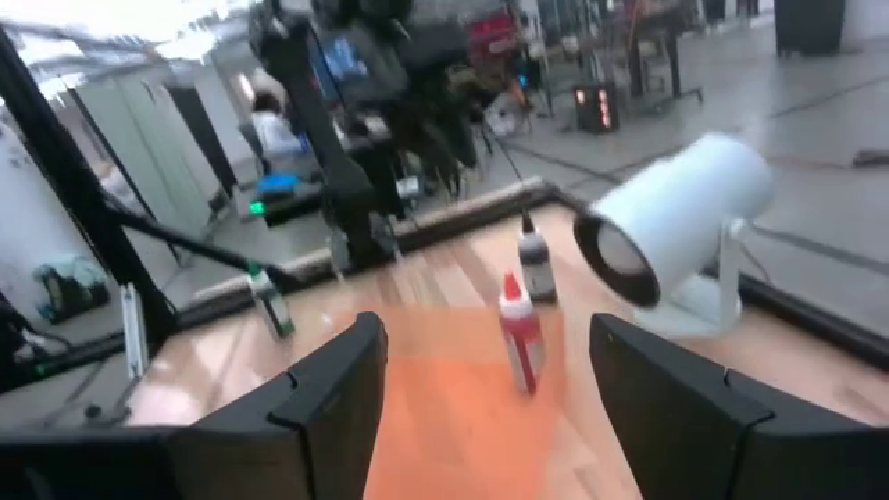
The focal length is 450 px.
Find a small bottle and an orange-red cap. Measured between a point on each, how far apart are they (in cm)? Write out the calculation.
Small bottle: at (520, 320), depth: about 38.6 cm
Orange-red cap: at (510, 284), depth: about 38.7 cm
Gap across the image: about 3.2 cm
Depth gap = 38.7 - 38.6 = 0.1 cm
Distance = sqrt(gap across the image^2 + depth gap^2) = sqrt(3.2^2 + 0.1^2) = 3.2 cm
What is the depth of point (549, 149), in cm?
421.8
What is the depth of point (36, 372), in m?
0.727
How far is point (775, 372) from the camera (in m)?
0.366
